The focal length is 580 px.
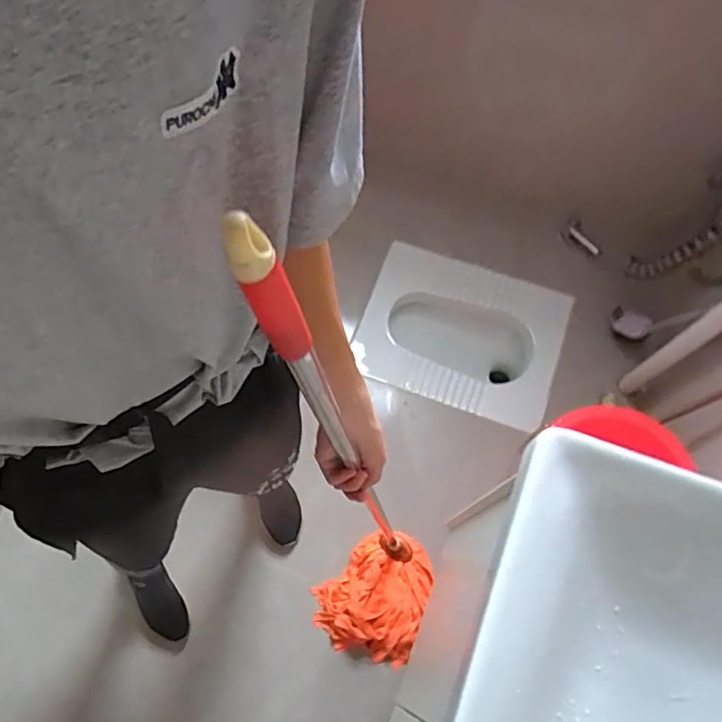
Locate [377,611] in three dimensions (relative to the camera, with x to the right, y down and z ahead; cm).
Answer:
(3.6, 61.0, 131.8)

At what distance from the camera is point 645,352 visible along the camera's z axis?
174.4 centimetres

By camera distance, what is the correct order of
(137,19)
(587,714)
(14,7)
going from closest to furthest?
1. (14,7)
2. (137,19)
3. (587,714)

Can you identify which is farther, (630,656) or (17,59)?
(630,656)

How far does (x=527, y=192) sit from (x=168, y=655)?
5.968ft

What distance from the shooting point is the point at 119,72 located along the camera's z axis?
249 mm

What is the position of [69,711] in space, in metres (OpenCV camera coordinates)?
(-0.673, 0.806, 1.127)

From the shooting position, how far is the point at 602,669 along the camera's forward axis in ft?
2.403

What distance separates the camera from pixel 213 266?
37.9 centimetres

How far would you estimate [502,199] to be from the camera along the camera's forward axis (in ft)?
7.098

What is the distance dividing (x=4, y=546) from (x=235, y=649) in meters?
0.623

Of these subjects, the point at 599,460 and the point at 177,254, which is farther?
the point at 599,460

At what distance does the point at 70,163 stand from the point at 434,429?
58.21 inches

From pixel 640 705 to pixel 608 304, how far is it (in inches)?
52.52

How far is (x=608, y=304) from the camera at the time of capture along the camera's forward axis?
1875 millimetres

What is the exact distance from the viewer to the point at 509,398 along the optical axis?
1825 mm

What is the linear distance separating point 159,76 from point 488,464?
145.7 cm

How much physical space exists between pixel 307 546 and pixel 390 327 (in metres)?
0.689

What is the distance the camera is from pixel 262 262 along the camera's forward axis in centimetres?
28.9

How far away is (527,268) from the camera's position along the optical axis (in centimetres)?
203.9

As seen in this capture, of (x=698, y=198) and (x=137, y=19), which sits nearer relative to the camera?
(x=137, y=19)

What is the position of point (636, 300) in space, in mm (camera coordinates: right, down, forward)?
(751, -135, 1818)

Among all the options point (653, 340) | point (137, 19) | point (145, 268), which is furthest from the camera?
point (653, 340)
